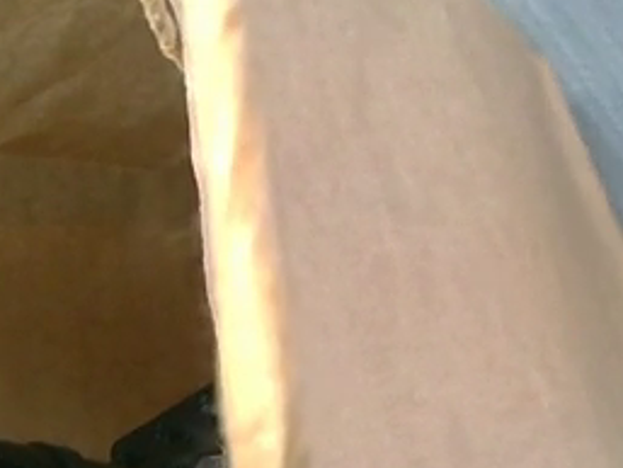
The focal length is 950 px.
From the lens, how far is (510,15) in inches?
18.41

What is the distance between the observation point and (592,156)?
1.453 ft

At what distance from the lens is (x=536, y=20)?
18.27 inches

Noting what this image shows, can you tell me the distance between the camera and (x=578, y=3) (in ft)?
1.514
